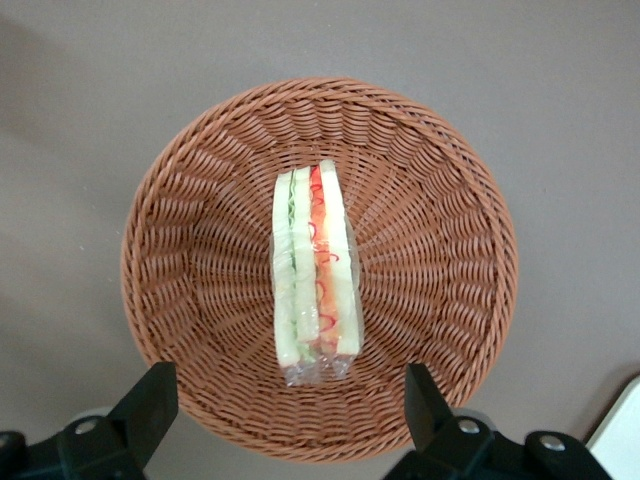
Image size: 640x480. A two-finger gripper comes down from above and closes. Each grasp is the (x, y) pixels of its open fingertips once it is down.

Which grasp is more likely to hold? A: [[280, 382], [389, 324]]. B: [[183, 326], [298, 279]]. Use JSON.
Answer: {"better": "A", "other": "slips"}

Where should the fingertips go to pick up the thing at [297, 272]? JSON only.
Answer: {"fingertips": [[253, 303], [374, 269]]}

